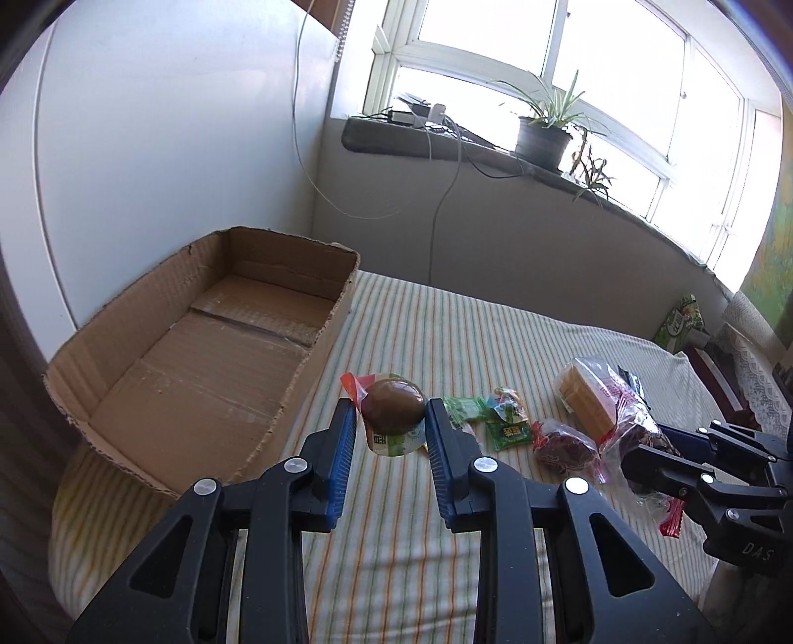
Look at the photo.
Input: To get the potted plant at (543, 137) over to the striped cloth at (392, 575), would it have to move closer to the camera or farther from the camera?
Output: closer
Input: The potted plant stays where it is. Does the striped cloth at (392, 575) need to be moved left or right to reach it?
Output: right
Input: Relative to the striped cloth at (392, 575), how far left/right, up/down and forward/back is the cardboard box at (191, 376), using the camera's directions? I need it in inches. No need to be exact. Count right and down and forward as positive.
Output: -6, -4, 3
